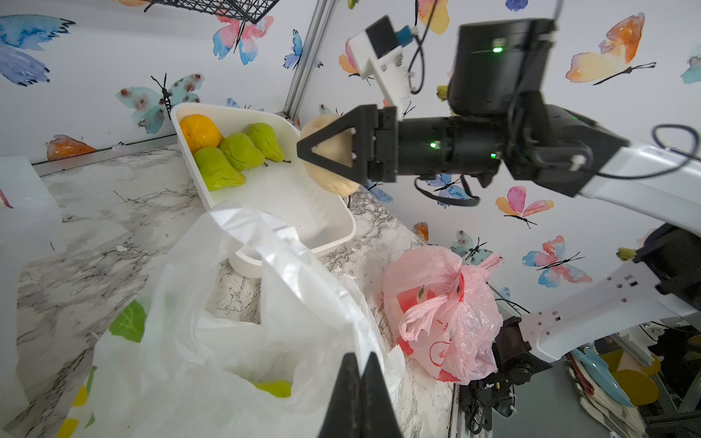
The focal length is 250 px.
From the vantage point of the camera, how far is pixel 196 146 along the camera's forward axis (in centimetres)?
43.5

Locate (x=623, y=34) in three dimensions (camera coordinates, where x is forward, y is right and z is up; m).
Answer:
(0.443, 0.486, 0.320)

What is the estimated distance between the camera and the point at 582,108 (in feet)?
1.668

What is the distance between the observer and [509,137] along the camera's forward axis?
204 millimetres

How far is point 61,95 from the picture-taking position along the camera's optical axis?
1.095ft

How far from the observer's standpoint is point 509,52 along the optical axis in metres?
0.170

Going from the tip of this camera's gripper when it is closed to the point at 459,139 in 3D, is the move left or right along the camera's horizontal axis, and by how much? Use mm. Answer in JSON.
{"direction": "right", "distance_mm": 91}

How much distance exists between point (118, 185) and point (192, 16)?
0.936 feet

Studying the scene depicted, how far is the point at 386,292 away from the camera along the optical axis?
500 mm

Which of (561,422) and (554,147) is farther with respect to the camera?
(561,422)

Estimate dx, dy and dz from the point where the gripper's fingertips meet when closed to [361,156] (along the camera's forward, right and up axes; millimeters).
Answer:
(113, 7, 103)

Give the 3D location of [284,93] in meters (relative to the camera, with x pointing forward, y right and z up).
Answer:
(0.726, -0.204, 0.359)

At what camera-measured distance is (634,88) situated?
1.527 feet

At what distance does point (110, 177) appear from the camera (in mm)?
380

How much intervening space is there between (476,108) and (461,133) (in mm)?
22

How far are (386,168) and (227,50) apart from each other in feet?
1.594

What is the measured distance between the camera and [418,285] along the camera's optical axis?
44.2 cm

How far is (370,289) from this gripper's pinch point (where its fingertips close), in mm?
431

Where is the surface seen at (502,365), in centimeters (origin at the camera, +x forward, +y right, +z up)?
(43.9, 26.5, -23.7)

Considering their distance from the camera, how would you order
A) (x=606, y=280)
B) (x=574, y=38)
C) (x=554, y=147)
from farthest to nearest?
(x=574, y=38) → (x=606, y=280) → (x=554, y=147)

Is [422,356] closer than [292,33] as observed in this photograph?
Yes

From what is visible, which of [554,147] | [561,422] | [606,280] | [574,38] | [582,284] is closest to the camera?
[554,147]

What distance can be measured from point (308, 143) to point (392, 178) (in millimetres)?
82

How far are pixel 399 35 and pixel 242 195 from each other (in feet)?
1.262

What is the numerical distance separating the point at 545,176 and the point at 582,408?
0.806 metres

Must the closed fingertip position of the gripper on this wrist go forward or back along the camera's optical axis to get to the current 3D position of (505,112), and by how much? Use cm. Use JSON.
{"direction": "forward", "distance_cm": 10.2}

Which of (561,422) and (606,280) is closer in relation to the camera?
(606,280)
